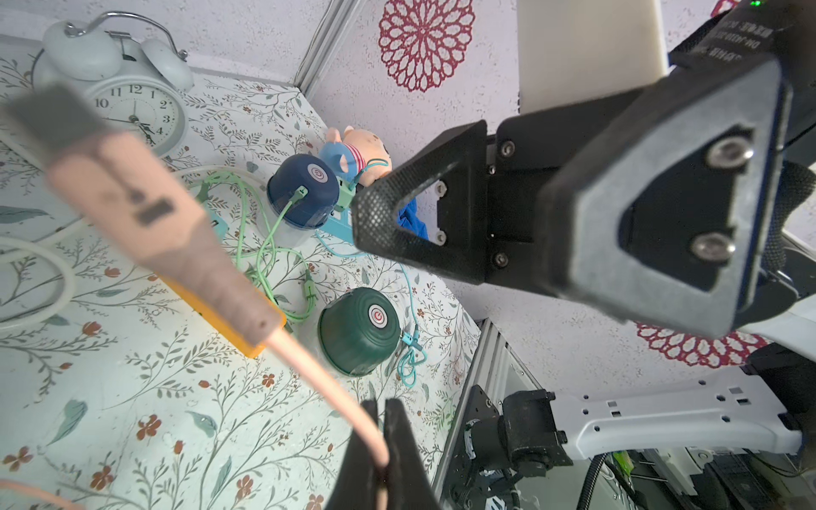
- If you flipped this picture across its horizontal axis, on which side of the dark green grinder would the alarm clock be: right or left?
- left
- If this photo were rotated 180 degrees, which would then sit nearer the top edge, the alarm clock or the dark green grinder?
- the dark green grinder
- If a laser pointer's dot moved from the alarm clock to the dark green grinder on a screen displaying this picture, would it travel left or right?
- right
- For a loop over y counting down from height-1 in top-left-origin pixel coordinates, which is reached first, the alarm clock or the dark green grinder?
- the dark green grinder
